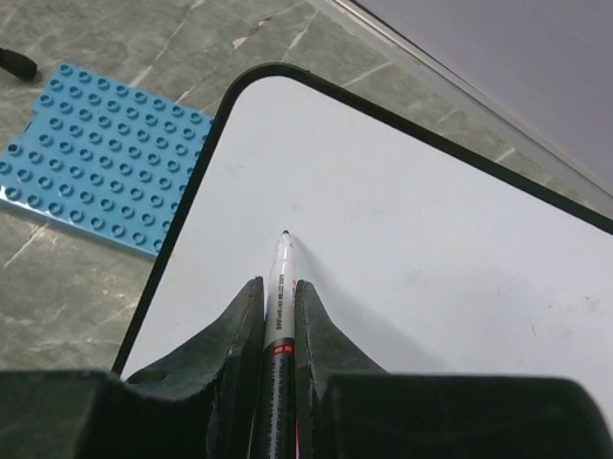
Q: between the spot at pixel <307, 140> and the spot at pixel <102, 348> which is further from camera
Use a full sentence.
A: In terms of distance to the camera, between the spot at pixel <307, 140> and the spot at pixel <102, 348> the larger belongs to the spot at pixel <102, 348>.
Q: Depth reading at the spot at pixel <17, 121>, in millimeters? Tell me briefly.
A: The spot at pixel <17, 121> sits 369 mm from the camera.
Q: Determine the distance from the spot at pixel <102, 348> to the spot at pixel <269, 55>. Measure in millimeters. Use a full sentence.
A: The spot at pixel <102, 348> and the spot at pixel <269, 55> sit about 298 mm from each other.
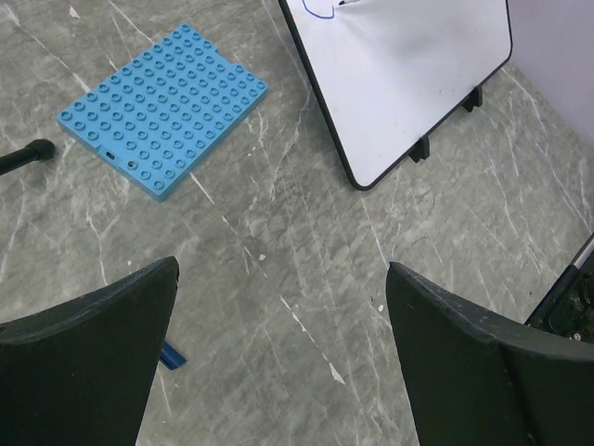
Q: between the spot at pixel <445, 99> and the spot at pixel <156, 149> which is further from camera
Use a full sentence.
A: In terms of distance to the camera, between the spot at pixel <445, 99> and the spot at pixel <156, 149> the larger belongs to the spot at pixel <445, 99>.
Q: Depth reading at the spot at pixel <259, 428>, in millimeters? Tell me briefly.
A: The spot at pixel <259, 428> sits 325 mm from the camera.
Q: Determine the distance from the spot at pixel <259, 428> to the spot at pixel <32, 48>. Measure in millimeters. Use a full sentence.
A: The spot at pixel <259, 428> and the spot at pixel <32, 48> sit about 453 mm from each other.
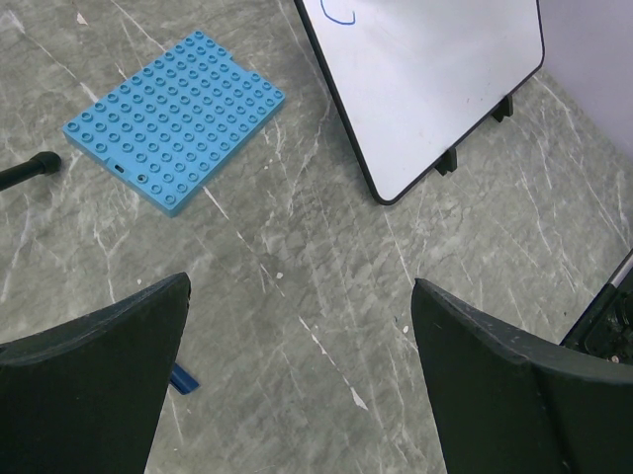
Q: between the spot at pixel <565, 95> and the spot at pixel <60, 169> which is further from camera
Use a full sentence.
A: In terms of distance to the camera, between the spot at pixel <565, 95> and the spot at pixel <60, 169> the larger belongs to the spot at pixel <565, 95>.
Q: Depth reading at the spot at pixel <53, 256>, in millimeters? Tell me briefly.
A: The spot at pixel <53, 256> sits 332 mm from the camera.
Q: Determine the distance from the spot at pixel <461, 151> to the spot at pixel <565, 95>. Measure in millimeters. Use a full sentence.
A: The spot at pixel <461, 151> and the spot at pixel <565, 95> sit about 274 mm from each other.
